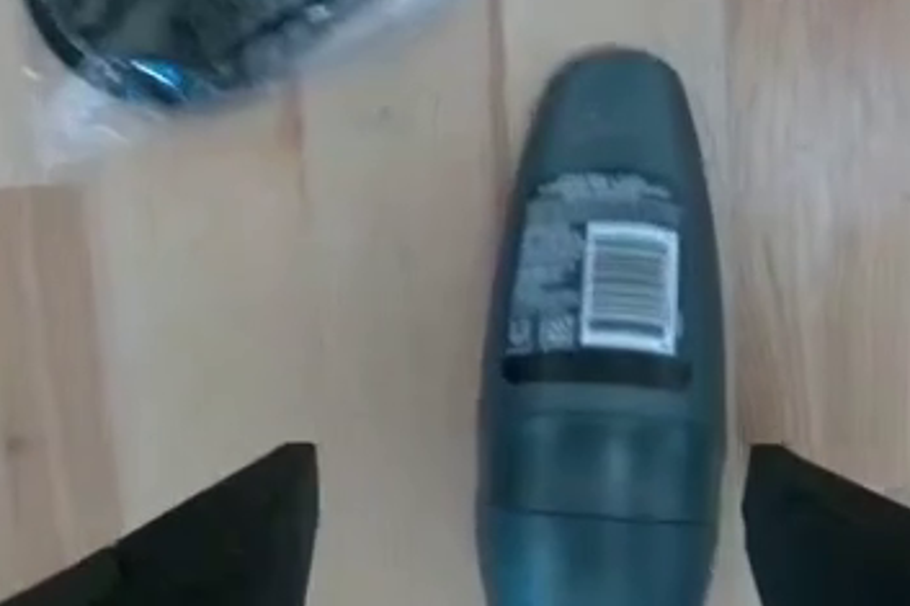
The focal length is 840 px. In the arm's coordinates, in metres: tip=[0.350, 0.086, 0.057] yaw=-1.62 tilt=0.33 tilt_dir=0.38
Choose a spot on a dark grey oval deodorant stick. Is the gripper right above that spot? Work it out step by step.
Dark grey oval deodorant stick: at (601, 400)
Going straight down, the gripper lands at: (539, 435)
Gap right in the picture ≈ 0.010 m
Gap up in the picture ≈ 0.006 m
Picture right, in the arm's axes = (cos(yaw), sin(yaw)) = (cos(-1.62), sin(-1.62)) = (-0.049, -0.999)
Picture up, in the arm's axes = (-sin(yaw), cos(yaw)) = (0.999, -0.049)
Move = gap right × picture right + gap up × picture up = 0.010 × (-0.049, -0.999) + 0.006 × (0.999, -0.049) = (0.006, -0.010) m
New position = tip + move = (0.350, 0.086) + (0.006, -0.010) = (0.356, 0.076) m
Length of the move = √(0.006² + (-0.010)²) = 0.012 m
Lined up (within 0.02 m)? 0.012 < 0.02, so yes
